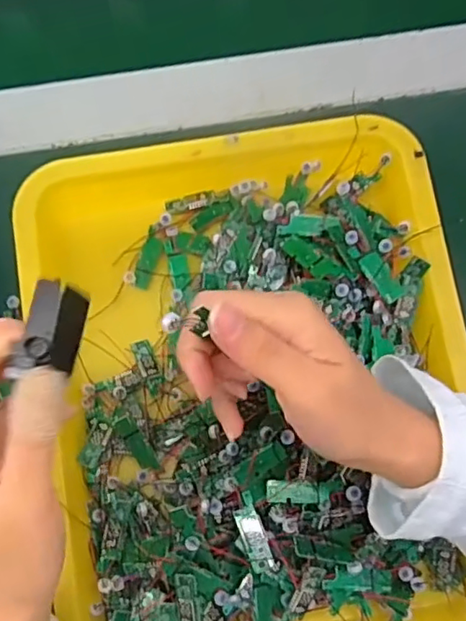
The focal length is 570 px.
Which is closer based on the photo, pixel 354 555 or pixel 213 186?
pixel 354 555

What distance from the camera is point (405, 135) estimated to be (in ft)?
1.267

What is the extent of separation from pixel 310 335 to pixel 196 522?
0.137 metres

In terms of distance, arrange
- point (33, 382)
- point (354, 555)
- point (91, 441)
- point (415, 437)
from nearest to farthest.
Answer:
point (33, 382) → point (415, 437) → point (354, 555) → point (91, 441)

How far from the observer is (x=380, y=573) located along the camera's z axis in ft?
1.008

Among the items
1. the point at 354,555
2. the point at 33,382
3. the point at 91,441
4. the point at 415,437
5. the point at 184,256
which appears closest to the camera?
the point at 33,382

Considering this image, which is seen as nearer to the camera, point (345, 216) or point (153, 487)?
point (153, 487)

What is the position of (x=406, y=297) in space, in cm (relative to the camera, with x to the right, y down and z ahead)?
(10.6, -0.6, 35.9)

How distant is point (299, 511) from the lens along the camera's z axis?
303 mm

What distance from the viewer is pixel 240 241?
38.4 centimetres

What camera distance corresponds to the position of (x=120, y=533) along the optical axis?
31.8 centimetres

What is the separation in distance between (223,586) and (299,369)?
0.514 ft

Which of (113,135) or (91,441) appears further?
(113,135)

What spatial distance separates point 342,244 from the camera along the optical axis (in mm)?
372

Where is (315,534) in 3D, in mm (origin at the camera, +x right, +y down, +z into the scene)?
(46, 126, 306)

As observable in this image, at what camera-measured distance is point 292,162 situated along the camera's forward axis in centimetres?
39.5

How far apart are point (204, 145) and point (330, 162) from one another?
8.3 cm

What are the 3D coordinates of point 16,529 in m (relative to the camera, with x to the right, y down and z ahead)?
(-0.080, 0.081, 0.196)

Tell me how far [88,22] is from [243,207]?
8.31 inches

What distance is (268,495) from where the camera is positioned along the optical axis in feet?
1.002

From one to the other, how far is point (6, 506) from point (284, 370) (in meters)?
0.115

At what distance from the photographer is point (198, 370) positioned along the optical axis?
0.232 m

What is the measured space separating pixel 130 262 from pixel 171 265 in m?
0.027
